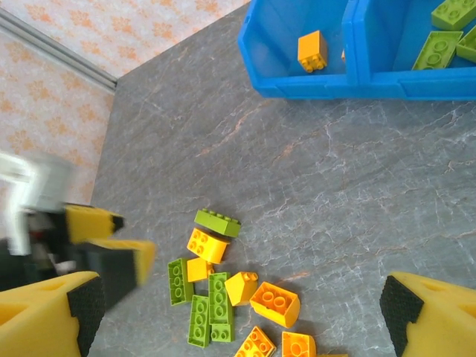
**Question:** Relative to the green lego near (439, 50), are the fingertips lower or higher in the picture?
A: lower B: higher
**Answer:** A

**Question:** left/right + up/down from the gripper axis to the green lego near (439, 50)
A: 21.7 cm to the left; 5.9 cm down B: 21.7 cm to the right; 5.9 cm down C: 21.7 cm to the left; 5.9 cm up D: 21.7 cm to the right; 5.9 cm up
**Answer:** D

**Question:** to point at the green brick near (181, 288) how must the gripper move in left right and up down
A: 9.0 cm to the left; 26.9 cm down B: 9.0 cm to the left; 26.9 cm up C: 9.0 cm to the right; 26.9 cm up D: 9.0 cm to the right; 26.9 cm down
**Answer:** A

